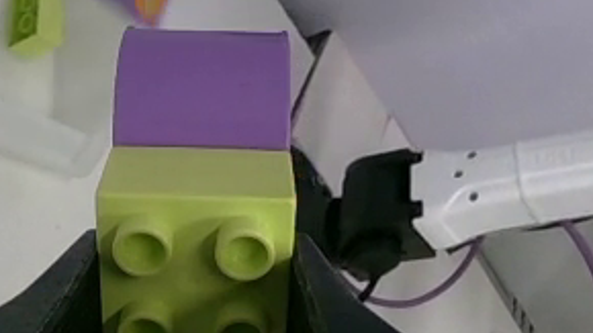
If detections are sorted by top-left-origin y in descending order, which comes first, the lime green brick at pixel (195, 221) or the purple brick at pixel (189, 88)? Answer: the lime green brick
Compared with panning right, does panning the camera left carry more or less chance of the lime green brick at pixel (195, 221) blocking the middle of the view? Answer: more
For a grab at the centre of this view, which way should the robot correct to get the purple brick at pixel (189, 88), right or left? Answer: left
